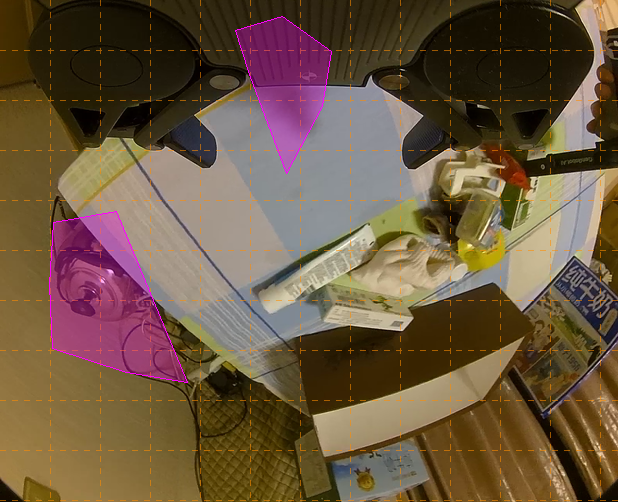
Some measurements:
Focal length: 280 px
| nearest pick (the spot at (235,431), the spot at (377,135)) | spot at (377,135) |
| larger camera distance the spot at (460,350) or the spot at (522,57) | spot at (460,350) |
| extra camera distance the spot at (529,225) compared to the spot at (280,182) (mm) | 106 |
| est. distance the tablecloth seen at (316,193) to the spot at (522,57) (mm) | 238 |
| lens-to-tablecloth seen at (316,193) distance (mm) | 273 |
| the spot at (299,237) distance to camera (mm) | 295 |
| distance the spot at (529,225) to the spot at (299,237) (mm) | 371 |
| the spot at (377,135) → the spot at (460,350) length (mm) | 280 |
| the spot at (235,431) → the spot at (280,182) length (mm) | 808 |
